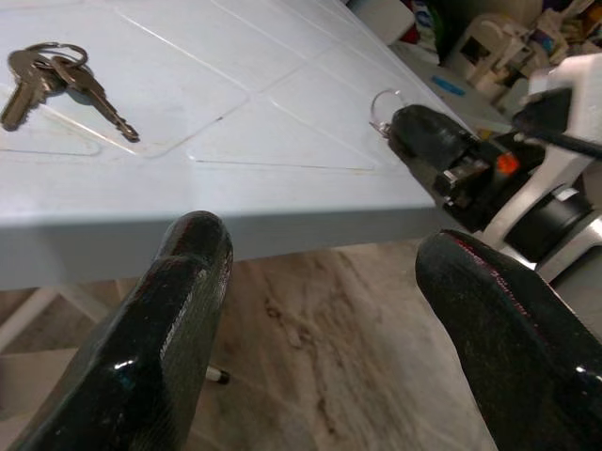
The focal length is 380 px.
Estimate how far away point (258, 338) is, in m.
0.969
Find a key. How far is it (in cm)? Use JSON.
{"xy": [78, 79], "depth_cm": 16.7}
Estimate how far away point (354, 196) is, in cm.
22.3
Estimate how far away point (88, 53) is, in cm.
19.5
